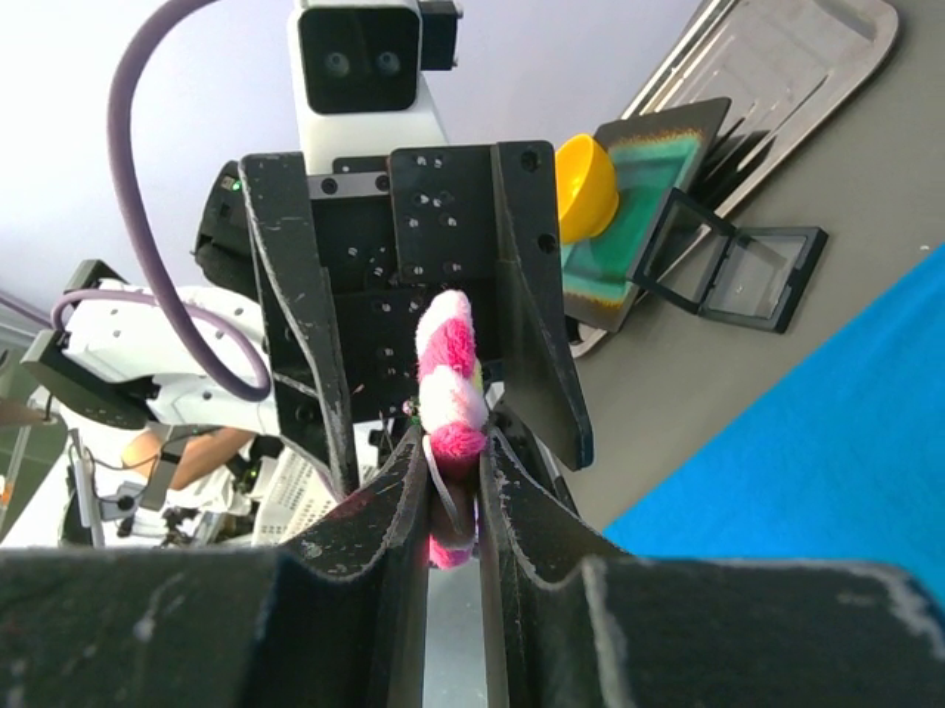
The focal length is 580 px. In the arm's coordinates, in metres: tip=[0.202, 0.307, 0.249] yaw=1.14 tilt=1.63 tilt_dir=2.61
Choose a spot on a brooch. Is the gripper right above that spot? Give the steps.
Brooch: at (446, 370)
Spot straight below the gripper: (942, 631)
Offset right in the picture: about 0.024 m (as if seen from straight overhead; perspective puts the point's pixel left of the landing spot)
Offset up in the picture: about -0.006 m (as if seen from straight overhead; perspective puts the point's pixel above the landing spot)
Picture right, in the arm's axes = (cos(yaw), sin(yaw)) = (cos(1.14), sin(1.14)) = (0.418, 0.909)
Picture up, in the arm's axes = (-sin(yaw), cos(yaw)) = (-0.909, 0.418)
Move = offset right * picture right + offset up * picture up = 0.024 * (0.418, 0.909) + (-0.006) * (-0.909, 0.418) = (0.015, 0.019) m
Goal = tip + move = (0.202, 0.307) + (0.015, 0.019) = (0.217, 0.326) m
Distance to move = sqrt(0.015^2 + 0.019^2) = 0.024 m
Lined up (within 0.02 m)? 0.024 >= 0.02, so no
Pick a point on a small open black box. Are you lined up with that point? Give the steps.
Small open black box: at (739, 272)
Spot straight below the gripper: (942, 631)
Offset right in the picture: about 0.007 m (as if seen from straight overhead; perspective puts the point's pixel left of the landing spot)
Offset up in the picture: about 0.240 m
Picture right, in the arm's axes = (cos(yaw), sin(yaw)) = (cos(1.14), sin(1.14)) = (0.418, 0.909)
Picture up, in the arm's axes = (-sin(yaw), cos(yaw)) = (-0.909, 0.418)
Move = offset right * picture right + offset up * picture up = 0.007 * (0.418, 0.909) + 0.240 * (-0.909, 0.418) = (-0.215, 0.107) m
Goal = tip + move = (0.202, 0.307) + (-0.215, 0.107) = (-0.013, 0.414) m
Distance to move = sqrt((-0.215)^2 + 0.107^2) = 0.240 m
Lined up (within 0.02 m)? 0.240 >= 0.02, so no
